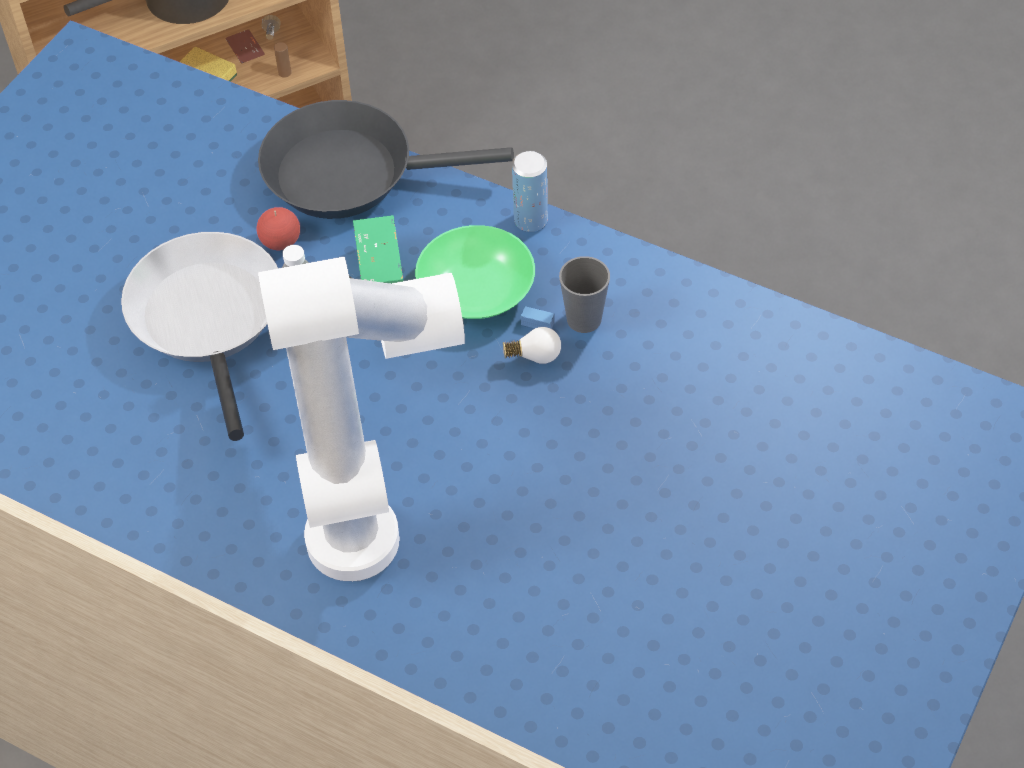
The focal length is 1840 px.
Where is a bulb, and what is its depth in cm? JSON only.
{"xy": [535, 346], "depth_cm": 267.6}
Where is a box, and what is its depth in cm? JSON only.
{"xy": [378, 250], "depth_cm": 276.3}
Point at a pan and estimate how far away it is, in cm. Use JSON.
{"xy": [346, 158], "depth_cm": 296.1}
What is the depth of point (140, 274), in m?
2.790
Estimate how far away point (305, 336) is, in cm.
221.6
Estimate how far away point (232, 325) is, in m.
2.766
